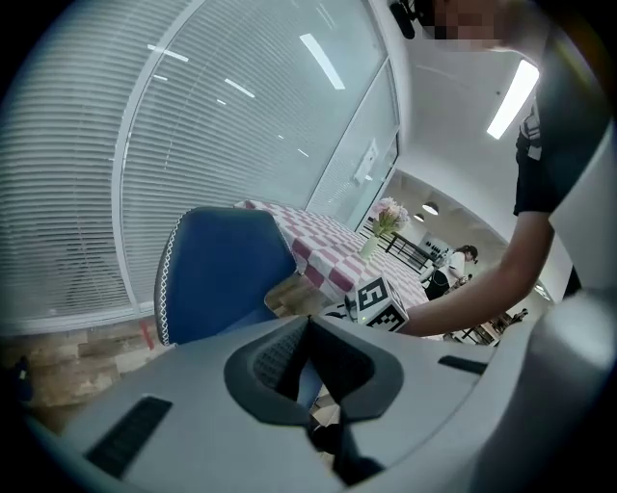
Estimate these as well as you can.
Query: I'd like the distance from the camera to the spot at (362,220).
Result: 293.3 cm
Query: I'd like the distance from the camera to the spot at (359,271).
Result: 56.0 cm
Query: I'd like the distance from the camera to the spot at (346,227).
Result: 145.8 cm
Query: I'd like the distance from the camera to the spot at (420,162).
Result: 234.2 cm
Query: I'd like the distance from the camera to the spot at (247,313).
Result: 51.5 cm
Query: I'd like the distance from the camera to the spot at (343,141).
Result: 101.3 cm
